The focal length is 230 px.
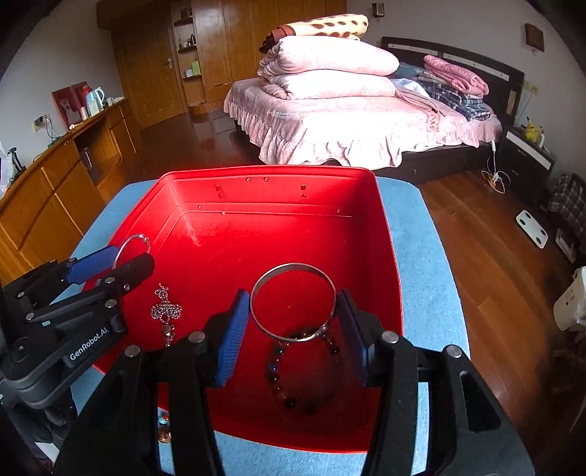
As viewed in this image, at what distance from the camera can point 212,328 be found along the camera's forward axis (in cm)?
8.0

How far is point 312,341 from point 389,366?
0.114 m

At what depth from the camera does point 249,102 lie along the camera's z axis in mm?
1197

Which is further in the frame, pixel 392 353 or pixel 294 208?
pixel 294 208

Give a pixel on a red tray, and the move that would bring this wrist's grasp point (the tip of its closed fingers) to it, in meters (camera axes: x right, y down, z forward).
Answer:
(385, 234), offset (0.065, -0.041, 0.025)

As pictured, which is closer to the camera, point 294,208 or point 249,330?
point 249,330

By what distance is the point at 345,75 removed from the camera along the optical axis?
82.3 cm

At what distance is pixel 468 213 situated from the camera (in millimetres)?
992

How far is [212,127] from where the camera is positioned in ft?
7.319

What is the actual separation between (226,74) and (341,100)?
251.2cm

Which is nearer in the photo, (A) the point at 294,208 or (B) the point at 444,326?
(B) the point at 444,326

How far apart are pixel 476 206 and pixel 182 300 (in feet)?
4.931

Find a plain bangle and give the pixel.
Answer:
(293, 302)

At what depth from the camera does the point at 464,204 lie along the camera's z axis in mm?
1040

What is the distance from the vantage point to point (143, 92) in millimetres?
2369

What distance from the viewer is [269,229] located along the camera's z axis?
25.6cm

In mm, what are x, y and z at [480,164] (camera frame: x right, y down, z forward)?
(1491, -604, 1263)

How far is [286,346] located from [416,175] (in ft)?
3.995

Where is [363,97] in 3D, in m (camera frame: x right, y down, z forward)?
(0.341, -0.699, 0.907)
